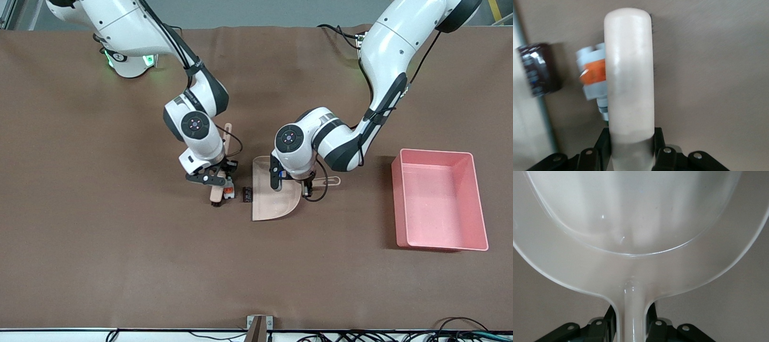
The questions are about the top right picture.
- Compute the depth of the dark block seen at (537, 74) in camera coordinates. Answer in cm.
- 16.7 cm.
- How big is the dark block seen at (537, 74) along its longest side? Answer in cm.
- 5.0 cm.
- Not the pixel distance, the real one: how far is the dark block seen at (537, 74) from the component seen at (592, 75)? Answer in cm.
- 5.9 cm.
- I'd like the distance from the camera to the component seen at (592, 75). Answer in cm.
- 15.6 cm.
